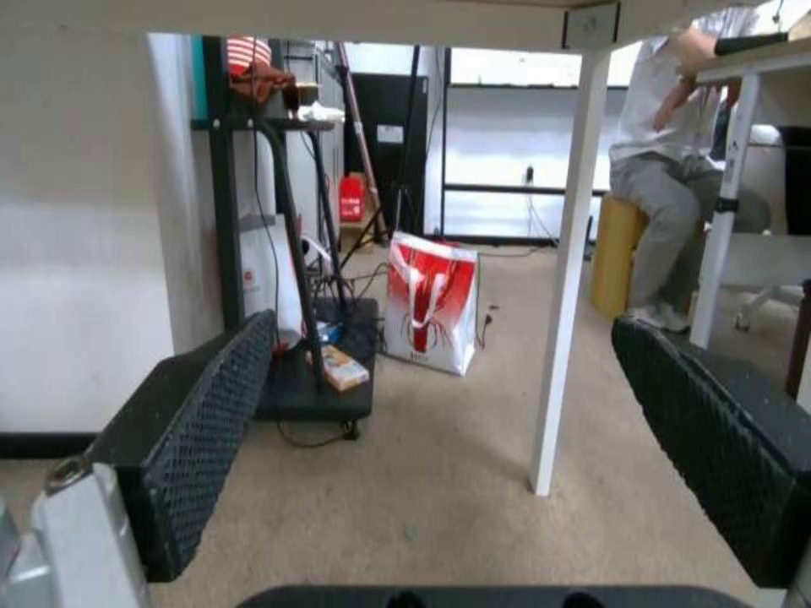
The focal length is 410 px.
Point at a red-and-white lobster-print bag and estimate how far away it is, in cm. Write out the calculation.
Pixel: (432, 300)
Edge pixels: (387, 300), (475, 306)
Size in pixels = sqrt((475 - 387)^2 + (306 - 300)^2) = 88 px
Real size ≈ 28.8 cm
Depth = focal length * real size / size in pixels = 410 * 28.8 / 88 = 134.2 cm
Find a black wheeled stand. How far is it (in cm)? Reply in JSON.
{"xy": [316, 388], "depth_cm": 104.8}
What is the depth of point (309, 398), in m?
1.010
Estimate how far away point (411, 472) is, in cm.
92.7
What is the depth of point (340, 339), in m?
1.286
